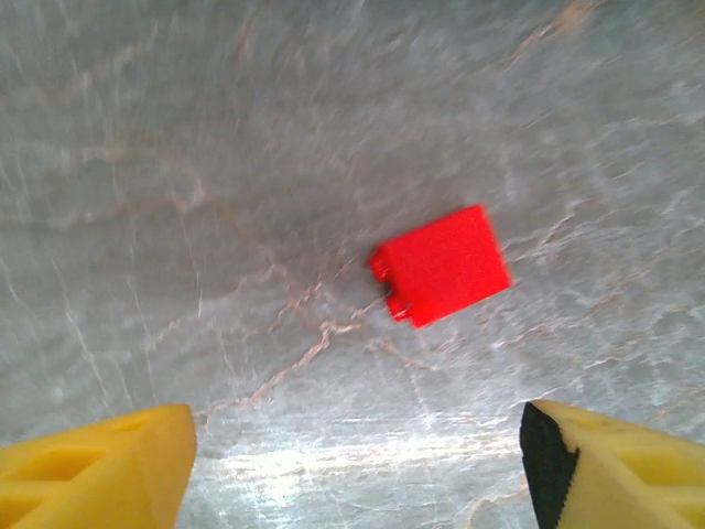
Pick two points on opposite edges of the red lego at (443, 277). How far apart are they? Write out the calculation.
Physical size ≈ 3.1 cm
Edge pixels: (421, 226), (458, 310)
Size in the image = √((458 - 421)² + (310 - 226)²) = 92 px
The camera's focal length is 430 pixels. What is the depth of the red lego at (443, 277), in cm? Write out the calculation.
Depth = focal length · physical size / size in the image = 430 · 3.1 / 92 = 14.5 cm
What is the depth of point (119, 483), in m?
0.07
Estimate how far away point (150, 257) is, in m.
0.15
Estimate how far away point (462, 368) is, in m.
0.17
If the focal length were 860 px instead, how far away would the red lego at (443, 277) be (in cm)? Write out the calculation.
Depth = focal length · physical size / size in the image = 860 · 3.1 / 92 = 29.0 cm
